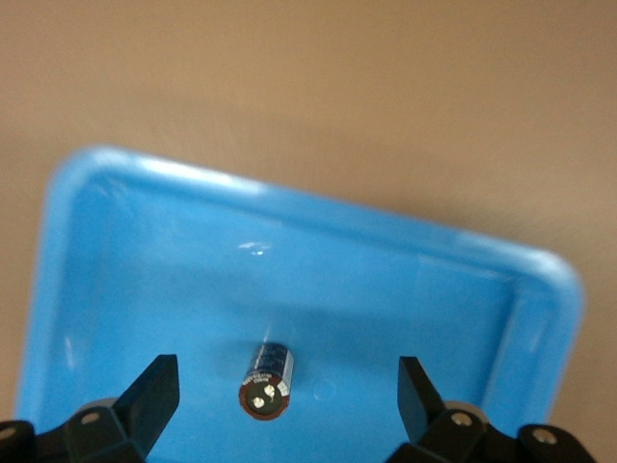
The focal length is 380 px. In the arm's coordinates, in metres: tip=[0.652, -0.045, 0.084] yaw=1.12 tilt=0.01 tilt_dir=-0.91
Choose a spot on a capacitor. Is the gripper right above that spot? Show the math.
Capacitor: pixel (267, 383)
Spot straight below the gripper: (296, 317)
Gap right in the picture ≈ -0.014 m
Gap up in the picture ≈ -0.021 m
Picture right, in the arm's axes = (cos(yaw), sin(yaw)) = (cos(1.12), sin(1.12)) = (0.436, 0.900)
Picture up, in the arm's axes = (-sin(yaw), cos(yaw)) = (-0.900, 0.436)
Move = gap right * picture right + gap up * picture up = -0.014 * (0.436, 0.900) + (-0.021) * (-0.900, 0.436) = (0.013, -0.022) m
Target = tip + move = (0.652, -0.045) + (0.013, -0.022) = (0.665, -0.067) m
Distance to move = sqrt(0.013^2 + (-0.022)^2) = 0.026 m
Lined up (within 0.02 m)? 0.026 >= 0.02, so no
